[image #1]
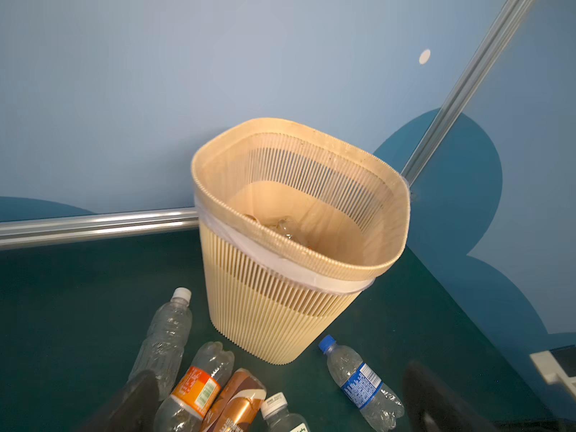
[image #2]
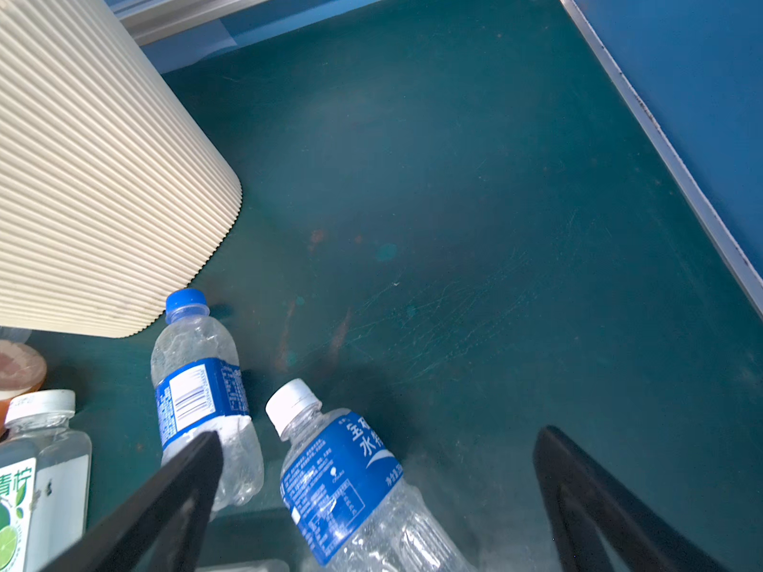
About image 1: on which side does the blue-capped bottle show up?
Right.
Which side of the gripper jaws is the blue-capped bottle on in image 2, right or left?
Left.
